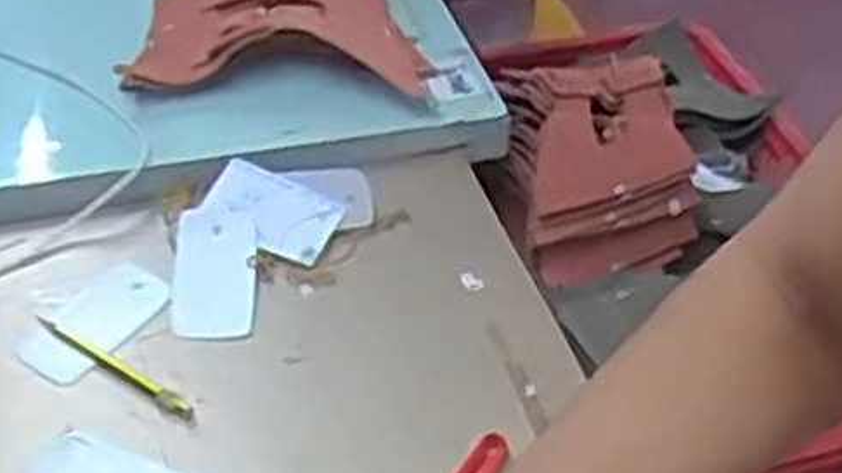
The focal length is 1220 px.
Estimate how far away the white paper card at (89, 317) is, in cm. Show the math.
Opposite edges: (24, 365), (149, 270)
Physical size across the line of sight ≈ 10.0 cm
Apparent size = √((149 - 24)² + (365 - 270)²) = 157 px
Depth = focal length × physical size / apparent size = 1220 × 10.0 / 157 = 77.7 cm
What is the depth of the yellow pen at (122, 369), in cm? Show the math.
Opposite edges: (39, 323), (194, 417)
Physical size across the line of sight ≈ 11.1 cm
Apparent size = √((194 - 39)² + (417 - 323)²) = 181 px
Depth = focal length × physical size / apparent size = 1220 × 11.1 / 181 = 74.8 cm
